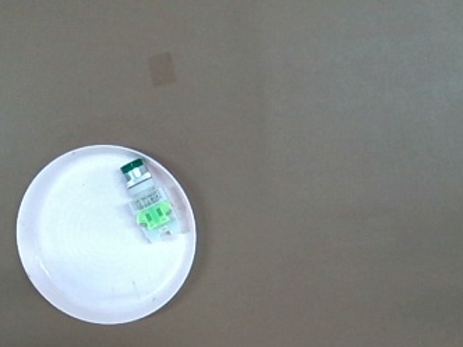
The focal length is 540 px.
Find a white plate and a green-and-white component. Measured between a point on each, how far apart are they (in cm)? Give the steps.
White plate: at (89, 259), depth ≈ 57.0 cm
Green-and-white component: at (155, 213), depth ≈ 53.3 cm
Gap across the image ≈ 8.4 cm
Depth gap = 57.0 − 53.3 = 3.7 cm
Total distance = √(gap across the image² + depth gap²) = √(8.4² + 3.7²) = 9.2 cm
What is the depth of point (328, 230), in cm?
55.7
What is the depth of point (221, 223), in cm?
56.1
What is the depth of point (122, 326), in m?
0.58
